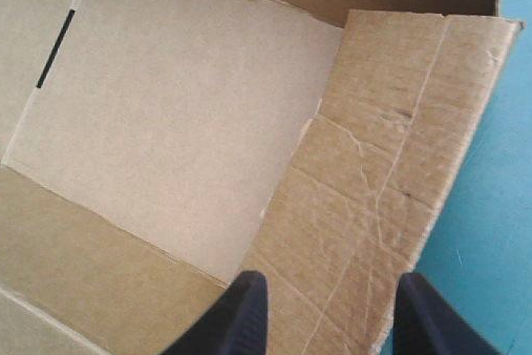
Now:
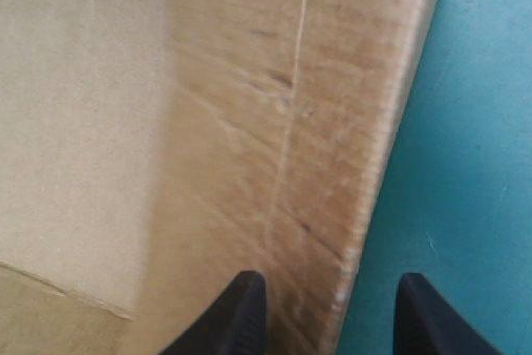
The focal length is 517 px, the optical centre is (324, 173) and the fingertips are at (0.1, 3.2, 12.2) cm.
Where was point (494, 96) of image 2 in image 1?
[516, 159]
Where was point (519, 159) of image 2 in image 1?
[529, 205]
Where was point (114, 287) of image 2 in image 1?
[215, 262]
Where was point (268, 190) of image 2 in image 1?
[382, 176]
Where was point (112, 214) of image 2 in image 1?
[225, 207]
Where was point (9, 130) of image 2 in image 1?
[160, 138]
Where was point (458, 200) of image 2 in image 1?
[482, 228]
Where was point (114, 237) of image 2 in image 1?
[223, 225]
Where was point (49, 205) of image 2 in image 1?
[178, 195]
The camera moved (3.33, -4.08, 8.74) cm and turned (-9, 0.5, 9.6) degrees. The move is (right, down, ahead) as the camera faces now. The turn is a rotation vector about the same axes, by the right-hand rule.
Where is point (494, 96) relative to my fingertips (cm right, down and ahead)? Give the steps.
Same point in image 1: (516, 159)
Lens distortion: small
With the camera's turn undone = (516, 159) rotated by (9, -0.5, -9.6) degrees = (503, 45)
Parallax in y = 45 − 96 = -51 px
Pixels from centre = 45 − 173 = -128 px
Depth = (focal length × move down − pixels from centre × move ahead) / parallax = (517 × (-4.08) − (-128) × 8.74) / (-51) = (-2109.36 − (-1118.72)) / (-51) = -990.64 / (-51) = 19.4 cm
Right of the camera = (x − centre x) × depth / focal length = (494 − 324) × 19.4 / 517 = 6.4 cm
Down from the camera = (y − centre y) × depth / focal length = (96 − 173) × 19.4 / 517 = -2.9 cm
Offset = (right, down, depth) − fingertips = (6.4, -2.9, 19.4) − (0.1, 3.2, 12.2) = (6.3, -6.1, 7.2) cm
Between the fingers? no
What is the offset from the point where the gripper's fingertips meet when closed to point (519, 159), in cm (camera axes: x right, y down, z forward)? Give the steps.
Same point in image 1: (529, 205)
Lens distortion: small
With the camera's turn undone = (529, 205) rotated by (9, -0.5, -9.6) degrees = (521, 89)
Parallax in y = 89 − 159 = -70 px
Pixels from centre = 89 − 173 = -84 px
Depth = (focal length × move down − pixels from centre × move ahead) / parallax = (517 × (-4.08) − (-84) × 8.74) / (-70) = (-2109.36 − (-734.16)) / (-70) = -1375.2 / (-70) = 19.6 cm
Right of the camera = (x − centre x) × depth / focal length = (519 − 324) × 19.6 / 517 = 7.4 cm
Down from the camera = (y − centre y) × depth / focal length = (159 − 173) × 19.6 / 517 = -0.5 cm
Offset = (right, down, depth) − fingertips = (7.4, -0.5, 19.6) − (0.1, 3.2, 12.2) = (7.3, -3.7, 7.4) cm
Between the fingers? no
